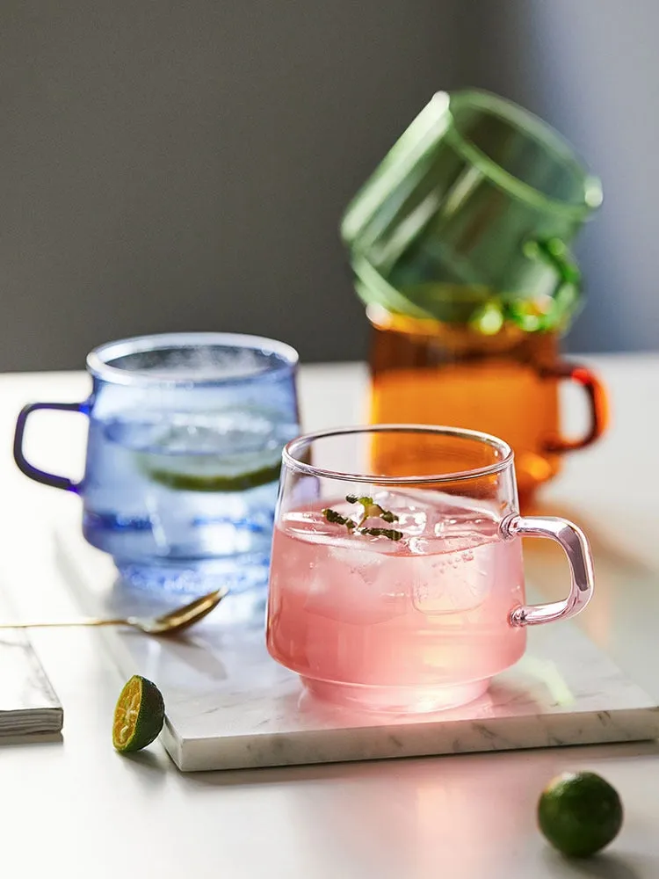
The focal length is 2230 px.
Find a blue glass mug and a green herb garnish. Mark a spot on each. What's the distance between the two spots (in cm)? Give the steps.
Blue glass mug: at (183, 454), depth ≈ 87.3 cm
Green herb garnish: at (365, 515), depth ≈ 77.0 cm
Difference in the image plane ≈ 7.2 cm
Depth difference = 87.3 − 77.0 = 10.3 cm
Distance = √(difference in the image plane² + depth difference²) = √(7.2² + 10.3²) = 12.6 cm
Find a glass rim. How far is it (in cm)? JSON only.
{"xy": [397, 429], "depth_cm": 81.7}
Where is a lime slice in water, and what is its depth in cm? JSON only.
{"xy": [216, 454], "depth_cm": 87.3}
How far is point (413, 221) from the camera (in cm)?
97.8
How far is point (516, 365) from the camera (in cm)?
98.2
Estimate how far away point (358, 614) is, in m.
0.75
